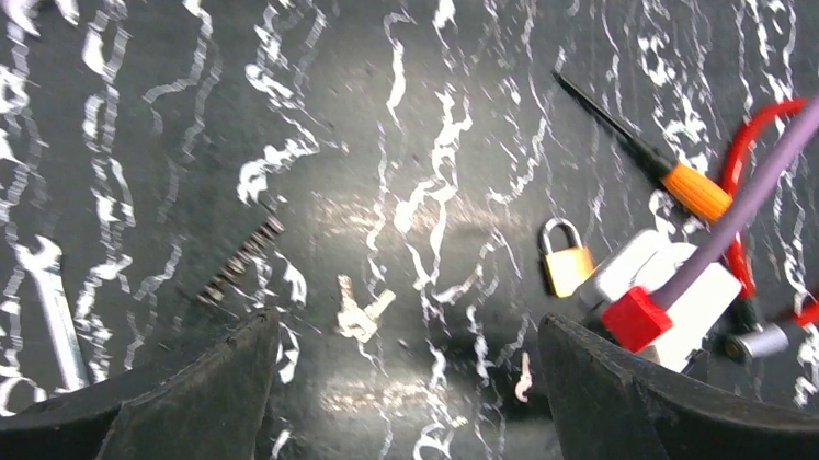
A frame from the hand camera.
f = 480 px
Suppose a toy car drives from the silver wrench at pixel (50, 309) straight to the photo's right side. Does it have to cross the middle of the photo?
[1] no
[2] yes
2
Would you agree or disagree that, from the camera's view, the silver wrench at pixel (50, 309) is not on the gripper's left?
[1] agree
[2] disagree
2
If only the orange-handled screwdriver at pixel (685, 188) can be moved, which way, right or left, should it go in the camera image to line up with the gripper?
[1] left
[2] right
1
